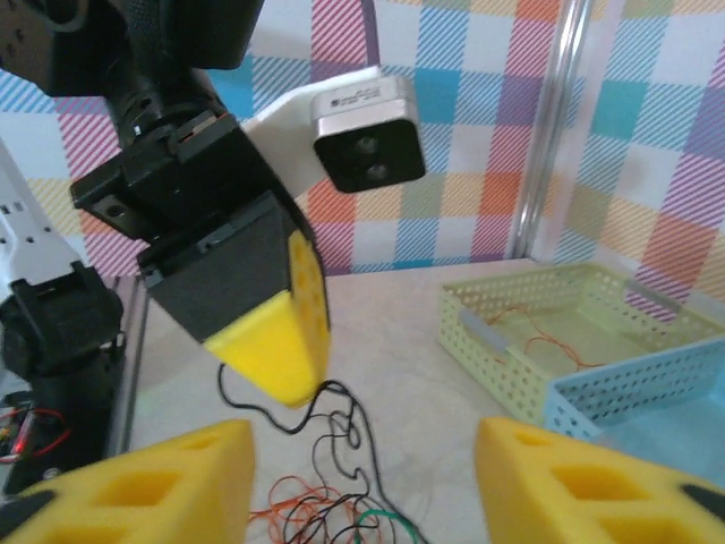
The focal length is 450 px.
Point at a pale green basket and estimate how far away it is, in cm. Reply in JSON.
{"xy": [578, 303], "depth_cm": 69.6}
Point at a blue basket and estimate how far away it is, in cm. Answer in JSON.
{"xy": [650, 407], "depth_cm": 48.4}
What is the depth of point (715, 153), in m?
0.592
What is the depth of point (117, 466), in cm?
7.1
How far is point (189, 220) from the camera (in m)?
0.173
